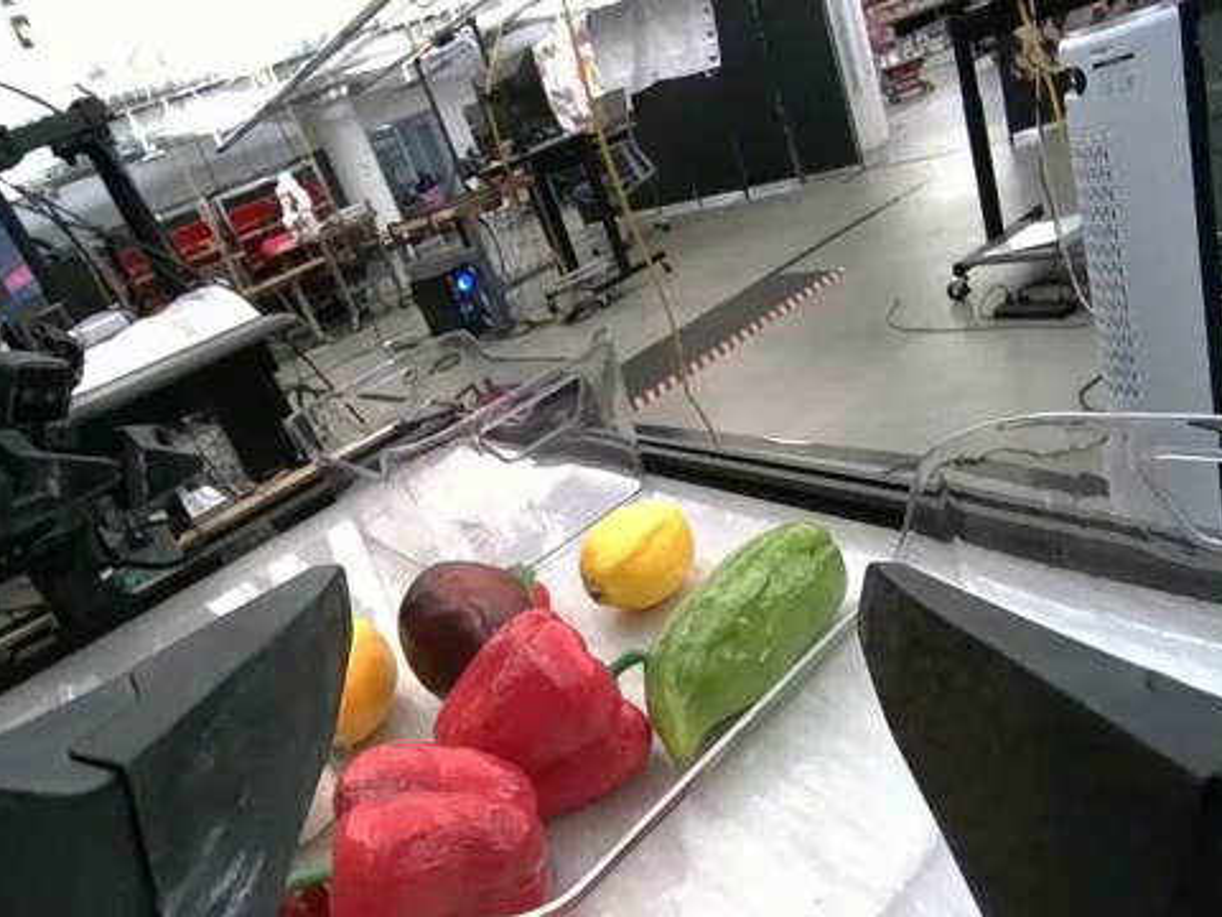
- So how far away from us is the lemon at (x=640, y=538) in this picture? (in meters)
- Depth: 0.413 m.
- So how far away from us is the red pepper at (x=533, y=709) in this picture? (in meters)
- Depth: 0.306 m.
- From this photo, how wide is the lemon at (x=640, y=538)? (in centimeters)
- Just about 5.9 cm.
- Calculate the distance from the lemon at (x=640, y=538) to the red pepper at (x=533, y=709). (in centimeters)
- Around 13.1 cm.
